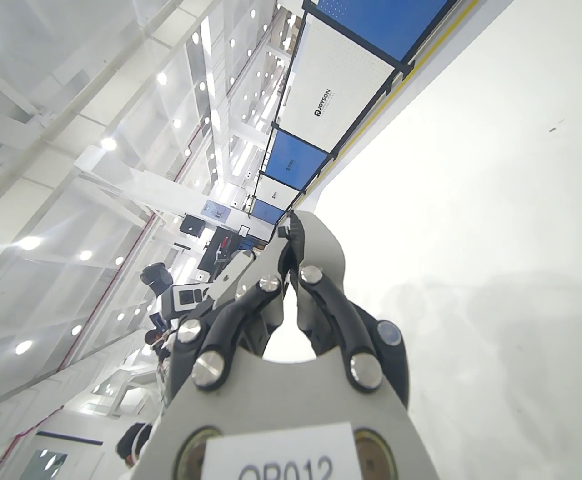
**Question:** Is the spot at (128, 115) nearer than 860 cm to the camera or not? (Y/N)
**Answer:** Y

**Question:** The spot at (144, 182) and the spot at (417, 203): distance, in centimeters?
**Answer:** I'd say 490.1 cm.

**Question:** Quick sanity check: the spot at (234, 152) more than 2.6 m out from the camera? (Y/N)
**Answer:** Y

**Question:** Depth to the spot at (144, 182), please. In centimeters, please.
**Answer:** Around 397.6 cm.

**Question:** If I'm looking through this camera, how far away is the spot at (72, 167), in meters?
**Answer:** The spot at (72, 167) sits about 3.262 m away.

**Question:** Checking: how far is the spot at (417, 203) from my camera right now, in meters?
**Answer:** The depth is 0.257 m.

